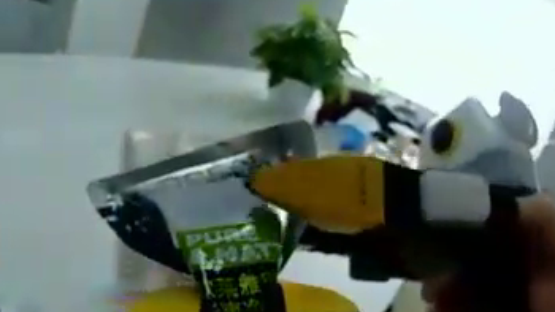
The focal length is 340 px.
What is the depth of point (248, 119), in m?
0.947
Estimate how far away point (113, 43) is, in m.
2.783
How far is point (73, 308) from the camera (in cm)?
26.2
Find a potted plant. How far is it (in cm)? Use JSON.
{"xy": [305, 59], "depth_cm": 101.2}
